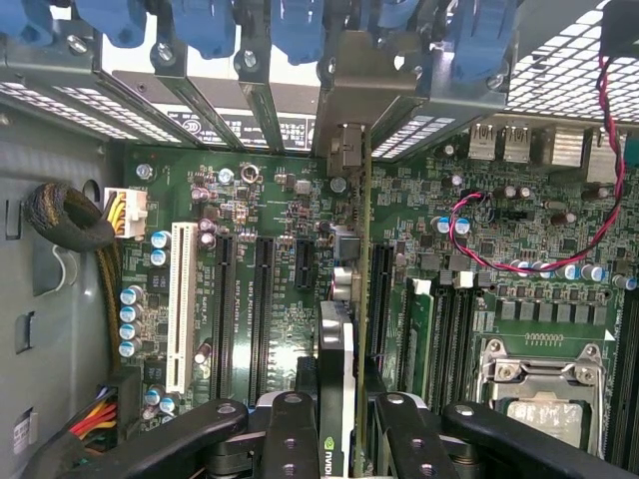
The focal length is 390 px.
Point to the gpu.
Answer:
(336, 344)

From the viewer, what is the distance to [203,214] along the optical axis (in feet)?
0.674

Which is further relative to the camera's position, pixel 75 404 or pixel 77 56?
pixel 75 404

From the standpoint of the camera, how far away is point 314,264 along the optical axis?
0.210m

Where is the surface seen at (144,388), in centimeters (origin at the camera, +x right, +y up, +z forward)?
(-9.2, -7.7, 20.7)

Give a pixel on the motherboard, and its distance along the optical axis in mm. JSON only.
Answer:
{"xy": [269, 199], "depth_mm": 207}

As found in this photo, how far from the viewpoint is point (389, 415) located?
9.8 cm

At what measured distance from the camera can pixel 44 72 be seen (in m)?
0.096

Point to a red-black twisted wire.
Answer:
(453, 226)

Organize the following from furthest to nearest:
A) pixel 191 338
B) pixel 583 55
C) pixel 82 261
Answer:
pixel 191 338 → pixel 82 261 → pixel 583 55

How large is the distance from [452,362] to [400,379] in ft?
0.100

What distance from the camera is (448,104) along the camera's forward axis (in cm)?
10.1

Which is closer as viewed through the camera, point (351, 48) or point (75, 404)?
point (351, 48)

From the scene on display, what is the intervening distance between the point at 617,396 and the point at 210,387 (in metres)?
0.230

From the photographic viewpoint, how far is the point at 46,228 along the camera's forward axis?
140 millimetres

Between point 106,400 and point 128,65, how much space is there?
15.8 centimetres

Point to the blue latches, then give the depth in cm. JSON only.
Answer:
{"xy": [216, 25], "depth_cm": 8.4}

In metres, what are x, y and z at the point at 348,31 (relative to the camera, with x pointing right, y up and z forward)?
(0.007, 0.051, 0.093)

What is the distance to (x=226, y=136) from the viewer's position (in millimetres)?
172

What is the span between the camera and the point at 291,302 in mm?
212

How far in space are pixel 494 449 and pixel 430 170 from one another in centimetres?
14.9
